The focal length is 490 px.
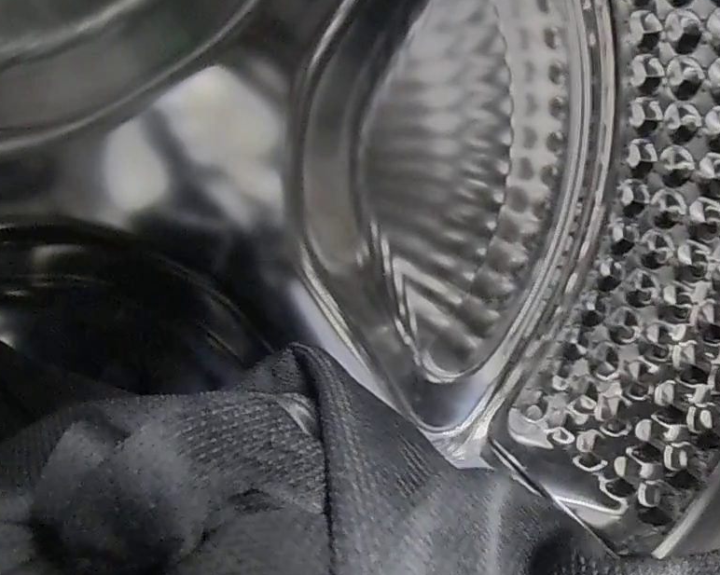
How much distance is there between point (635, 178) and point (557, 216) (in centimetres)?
6.4

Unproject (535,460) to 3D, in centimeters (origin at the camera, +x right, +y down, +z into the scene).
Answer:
(11.7, 12.1, 30.5)

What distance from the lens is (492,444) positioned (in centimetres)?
33.6

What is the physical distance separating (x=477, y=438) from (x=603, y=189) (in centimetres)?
20.2

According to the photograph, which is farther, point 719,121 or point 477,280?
point 477,280

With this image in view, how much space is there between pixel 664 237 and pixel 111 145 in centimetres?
28.1

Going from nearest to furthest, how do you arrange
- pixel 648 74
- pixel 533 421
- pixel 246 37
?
pixel 246 37 → pixel 648 74 → pixel 533 421

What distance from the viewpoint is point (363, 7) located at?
0.207m

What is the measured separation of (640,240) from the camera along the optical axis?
0.878ft

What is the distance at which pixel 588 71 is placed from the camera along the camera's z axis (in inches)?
11.23

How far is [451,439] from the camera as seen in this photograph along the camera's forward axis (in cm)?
33.2

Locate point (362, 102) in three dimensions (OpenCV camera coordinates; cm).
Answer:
(-0.2, -8.4, 22.3)

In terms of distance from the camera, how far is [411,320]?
298 mm

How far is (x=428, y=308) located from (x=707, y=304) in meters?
0.168

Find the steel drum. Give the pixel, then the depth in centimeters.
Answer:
(709, 122), 21.0 centimeters

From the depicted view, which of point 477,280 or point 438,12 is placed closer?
point 438,12

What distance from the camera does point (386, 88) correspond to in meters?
0.229

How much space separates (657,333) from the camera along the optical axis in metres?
0.242
